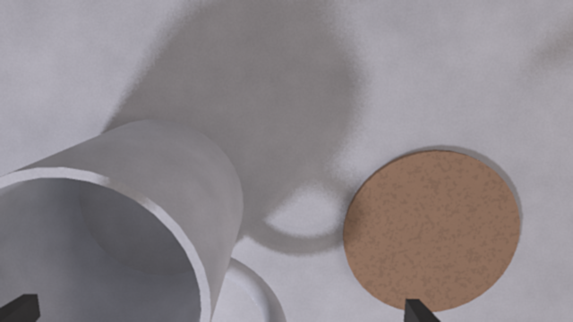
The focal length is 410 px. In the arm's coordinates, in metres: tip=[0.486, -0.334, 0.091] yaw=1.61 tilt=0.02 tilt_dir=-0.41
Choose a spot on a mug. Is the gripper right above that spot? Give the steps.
Mug: at (120, 241)
Going straight down, the gripper lands at: (254, 190)
Offset right in the image ≈ -0.070 m
Offset up in the image ≈ -0.028 m
Image right, in the arm's axes = (cos(yaw), sin(yaw)) = (cos(1.61), sin(1.61)) = (-0.039, 0.999)
Image up, in the arm's axes = (-sin(yaw), cos(yaw)) = (-0.999, -0.039)
Move = offset right * image right + offset up * image up = -0.070 * (-0.039, 0.999) + (-0.028) * (-0.999, -0.039) = (0.031, -0.069) m
Goal = tip + move = (0.486, -0.334) + (0.031, -0.069) = (0.517, -0.403) m
Length of the move = sqrt(0.031^2 + (-0.069)^2) = 0.076 m
Lined up (within 0.02 m)? 0.076 >= 0.02, so no
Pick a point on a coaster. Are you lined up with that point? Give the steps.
Coaster: at (431, 230)
Going straight down, the gripper lands at: (254, 190)
Offset right in the image ≈ 0.092 m
Offset up in the image ≈ -0.019 m
Image right, in the arm's axes = (cos(yaw), sin(yaw)) = (cos(1.61), sin(1.61)) = (-0.039, 0.999)
Image up, in the arm's axes = (-sin(yaw), cos(yaw)) = (-0.999, -0.039)
Move = offset right * image right + offset up * image up = 0.092 * (-0.039, 0.999) + (-0.019) * (-0.999, -0.039) = (0.015, 0.093) m
Goal = tip + move = (0.486, -0.334) + (0.015, 0.093) = (0.501, -0.241) m
Length of the move = sqrt(0.015^2 + 0.093^2) = 0.094 m
Lined up (within 0.02 m)? 0.094 >= 0.02, so no
